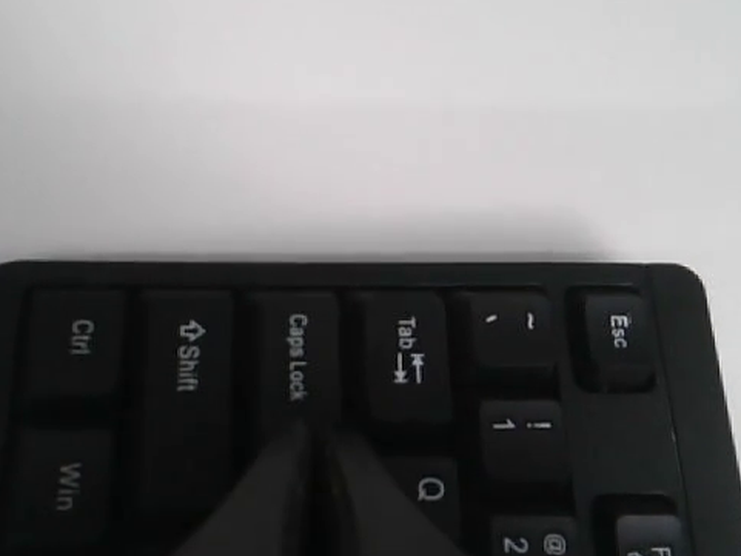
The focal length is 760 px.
If you pull the key at (185, 381) toward the centre of the photo, on which side of it are you, right or left? -> right
If the goal is to get the key at (185, 381) farther from the photo's vertical midline, should I tap its left or right side? -> right
What sign is the keyboard at (538, 404)'s horizontal offset from centre if leftward counts as positive, positive or negative? -> negative
